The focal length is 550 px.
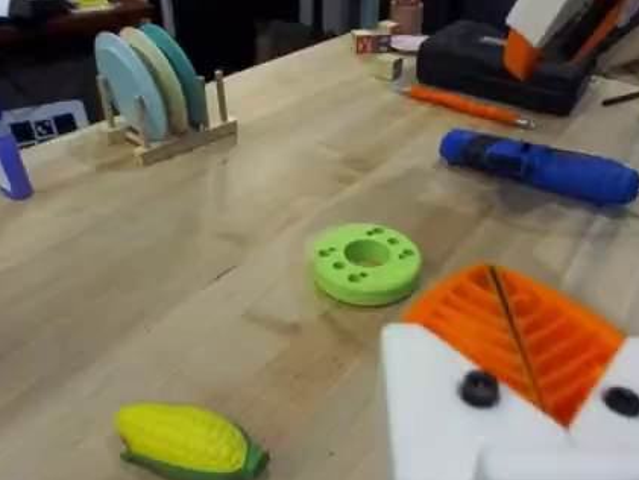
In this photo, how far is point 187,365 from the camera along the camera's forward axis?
37.6 cm

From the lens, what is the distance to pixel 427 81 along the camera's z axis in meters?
0.816

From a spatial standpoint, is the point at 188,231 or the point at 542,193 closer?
the point at 188,231

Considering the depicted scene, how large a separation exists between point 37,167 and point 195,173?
16.0cm

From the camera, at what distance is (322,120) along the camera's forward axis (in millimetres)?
707

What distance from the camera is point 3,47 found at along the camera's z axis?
1.363 meters

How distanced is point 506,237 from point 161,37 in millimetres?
406

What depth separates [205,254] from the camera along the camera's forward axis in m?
0.477

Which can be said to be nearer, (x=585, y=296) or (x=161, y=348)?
(x=161, y=348)

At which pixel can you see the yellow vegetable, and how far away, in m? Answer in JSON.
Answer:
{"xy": [188, 441], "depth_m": 0.297}

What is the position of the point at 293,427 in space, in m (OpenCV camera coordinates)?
(-0.015, 0.114, 0.337)

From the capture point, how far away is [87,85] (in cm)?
155.0

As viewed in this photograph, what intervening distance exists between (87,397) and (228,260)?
15.6 centimetres

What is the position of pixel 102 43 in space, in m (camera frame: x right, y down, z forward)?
(-0.220, -0.200, 0.586)

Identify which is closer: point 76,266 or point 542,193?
point 76,266

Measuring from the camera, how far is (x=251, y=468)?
289 millimetres

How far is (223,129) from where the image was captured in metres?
0.654

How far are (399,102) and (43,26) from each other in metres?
1.029
